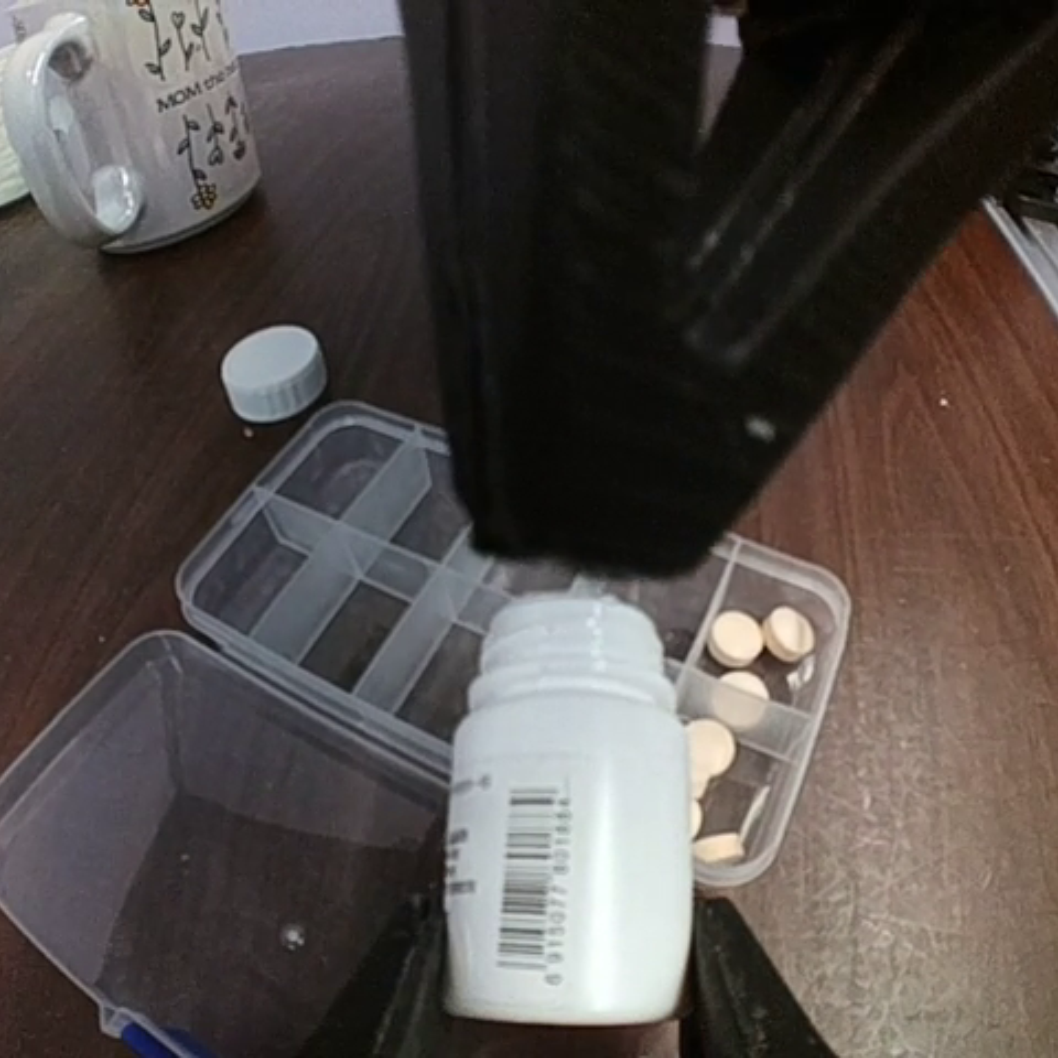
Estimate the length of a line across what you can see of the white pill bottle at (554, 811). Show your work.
Actual span ≈ 2.9 cm
Edges: (450, 811), (688, 811)
Span in pixels = 688 − 450 = 238 px
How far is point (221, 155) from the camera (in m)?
0.25
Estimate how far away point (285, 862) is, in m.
0.12
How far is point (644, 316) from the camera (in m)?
0.04
